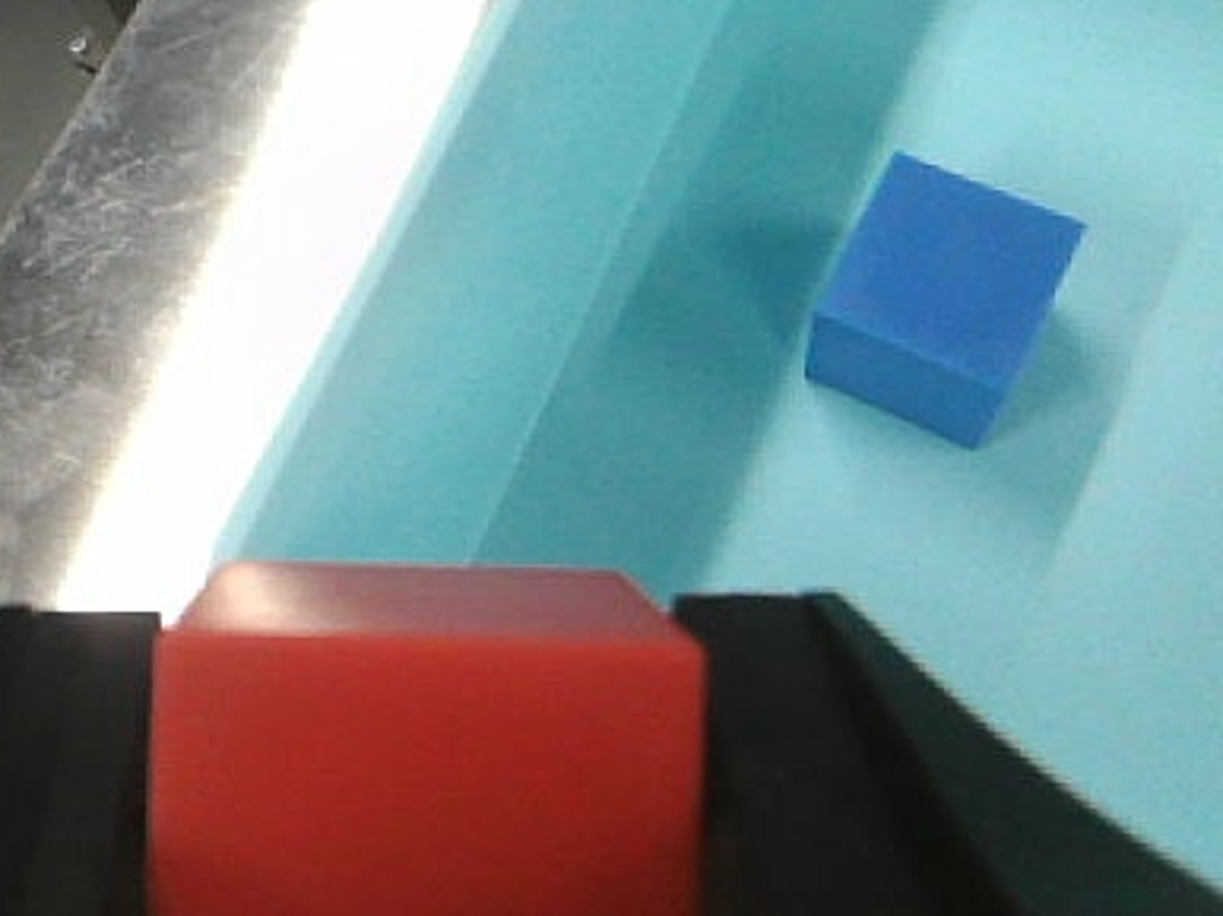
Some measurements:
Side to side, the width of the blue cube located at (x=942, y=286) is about 34 mm.
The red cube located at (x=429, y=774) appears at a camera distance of 91 mm.
